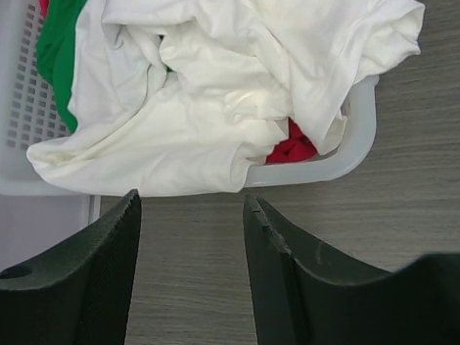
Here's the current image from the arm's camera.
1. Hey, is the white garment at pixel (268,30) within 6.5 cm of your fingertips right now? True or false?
false
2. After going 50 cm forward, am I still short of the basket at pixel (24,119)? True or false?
false
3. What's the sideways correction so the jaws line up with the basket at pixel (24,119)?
left 18.1 cm
